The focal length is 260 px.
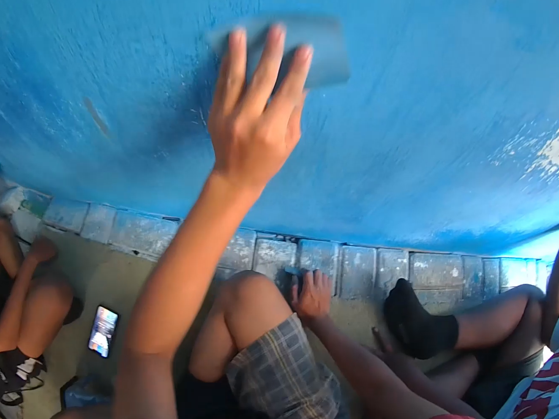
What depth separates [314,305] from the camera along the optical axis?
543 millimetres

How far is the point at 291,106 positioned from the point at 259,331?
0.386 metres

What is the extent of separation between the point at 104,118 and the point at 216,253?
26.0 centimetres

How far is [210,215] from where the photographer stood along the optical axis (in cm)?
24.9

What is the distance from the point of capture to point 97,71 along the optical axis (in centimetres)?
21.3

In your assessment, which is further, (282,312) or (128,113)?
(282,312)

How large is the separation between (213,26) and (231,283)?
441 millimetres

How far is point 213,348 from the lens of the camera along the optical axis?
44.7cm

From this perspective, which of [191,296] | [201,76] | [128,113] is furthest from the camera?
[128,113]

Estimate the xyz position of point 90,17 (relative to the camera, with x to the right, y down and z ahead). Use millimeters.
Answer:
(-176, -185, 145)

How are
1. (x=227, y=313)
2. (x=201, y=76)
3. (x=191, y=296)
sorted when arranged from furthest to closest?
(x=227, y=313)
(x=191, y=296)
(x=201, y=76)

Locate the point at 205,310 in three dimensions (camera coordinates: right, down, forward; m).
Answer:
(-0.150, 0.212, 0.493)

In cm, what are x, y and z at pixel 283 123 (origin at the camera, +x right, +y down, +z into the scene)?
(0.4, -7.0, 20.5)

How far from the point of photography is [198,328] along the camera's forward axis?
0.485 meters

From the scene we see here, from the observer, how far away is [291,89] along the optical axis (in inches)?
7.78

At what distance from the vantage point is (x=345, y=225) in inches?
21.88

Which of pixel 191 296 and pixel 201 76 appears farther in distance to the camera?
pixel 191 296

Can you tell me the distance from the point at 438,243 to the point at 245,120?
0.646 meters

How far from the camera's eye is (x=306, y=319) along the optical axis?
529mm

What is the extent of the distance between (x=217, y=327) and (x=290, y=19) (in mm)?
505

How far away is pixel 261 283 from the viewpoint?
49.1 cm

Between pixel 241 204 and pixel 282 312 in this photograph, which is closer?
pixel 241 204

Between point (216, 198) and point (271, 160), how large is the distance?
0.068 m
